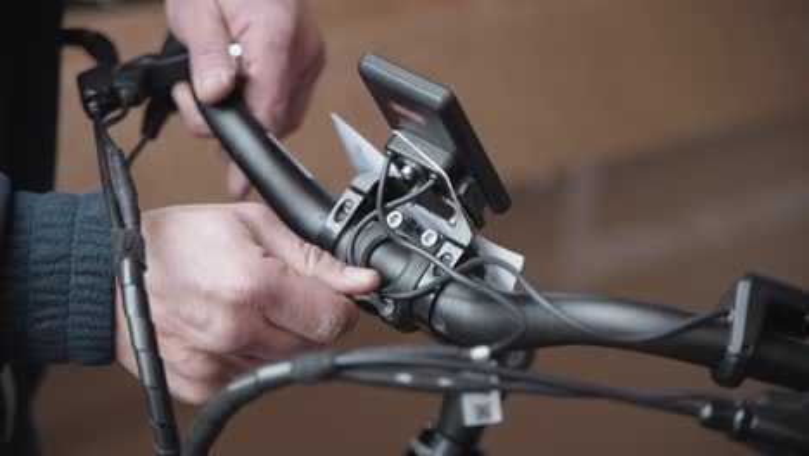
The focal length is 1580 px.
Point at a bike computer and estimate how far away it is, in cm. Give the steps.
Pixel: (433, 125)
Edge pixels: (363, 56), (510, 204)
Size in pixels = sqrt((510 - 363)^2 + (204 - 56)^2) = 209 px
Physical size: about 9.5 cm
Depth = focal length * physical size / size in pixels = 1580 * 9.5 / 209 = 71.8 cm
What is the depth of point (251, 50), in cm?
93.7
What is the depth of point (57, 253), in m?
0.819
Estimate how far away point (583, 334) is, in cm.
68.3
